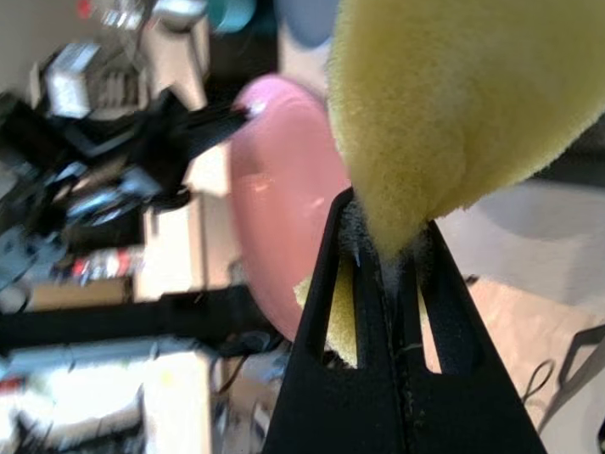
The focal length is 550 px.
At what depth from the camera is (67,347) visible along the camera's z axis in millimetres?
633

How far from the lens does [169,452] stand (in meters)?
1.688

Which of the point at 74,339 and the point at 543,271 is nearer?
the point at 543,271

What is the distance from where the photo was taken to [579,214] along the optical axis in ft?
1.434

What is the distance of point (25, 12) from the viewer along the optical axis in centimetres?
161.4

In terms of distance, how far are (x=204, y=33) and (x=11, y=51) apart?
0.828 m

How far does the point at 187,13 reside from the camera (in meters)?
0.957

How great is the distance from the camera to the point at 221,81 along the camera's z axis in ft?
3.494

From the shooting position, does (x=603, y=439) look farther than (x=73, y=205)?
Yes

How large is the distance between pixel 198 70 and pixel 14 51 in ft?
2.655

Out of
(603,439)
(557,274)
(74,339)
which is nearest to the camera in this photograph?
(557,274)

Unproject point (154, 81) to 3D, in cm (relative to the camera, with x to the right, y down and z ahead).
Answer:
(-38.0, -37.6, 141.8)

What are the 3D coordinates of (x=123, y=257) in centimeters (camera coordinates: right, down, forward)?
(-52.1, 8.8, 160.7)

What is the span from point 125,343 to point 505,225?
0.456 meters

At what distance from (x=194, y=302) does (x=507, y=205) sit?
398 millimetres

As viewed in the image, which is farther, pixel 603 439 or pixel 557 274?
pixel 603 439

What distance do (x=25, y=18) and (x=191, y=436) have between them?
1.289 metres

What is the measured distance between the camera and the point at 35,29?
1.632m

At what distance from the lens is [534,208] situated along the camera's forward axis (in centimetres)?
47.4

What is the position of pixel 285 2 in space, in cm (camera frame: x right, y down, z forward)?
(-2.5, -31.7, 77.0)

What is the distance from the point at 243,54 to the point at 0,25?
1000 millimetres

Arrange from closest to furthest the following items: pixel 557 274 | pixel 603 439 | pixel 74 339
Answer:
pixel 557 274 < pixel 74 339 < pixel 603 439

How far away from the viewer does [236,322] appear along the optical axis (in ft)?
2.298
